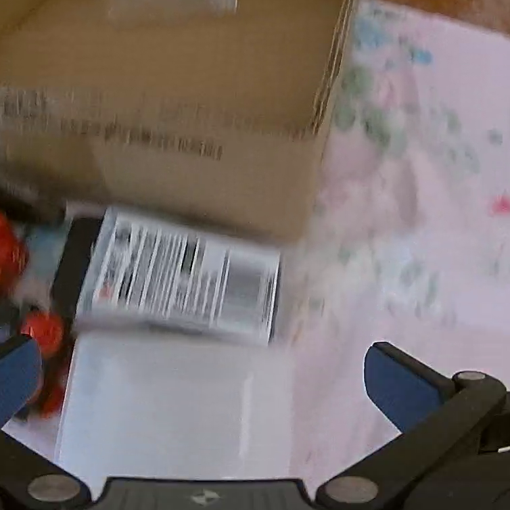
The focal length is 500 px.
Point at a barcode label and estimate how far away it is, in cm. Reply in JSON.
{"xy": [166, 273], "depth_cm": 21.7}
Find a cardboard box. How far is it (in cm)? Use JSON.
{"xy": [204, 117], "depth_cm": 18.5}
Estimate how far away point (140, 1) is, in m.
0.313
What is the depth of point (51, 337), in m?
0.196
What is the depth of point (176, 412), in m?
0.167
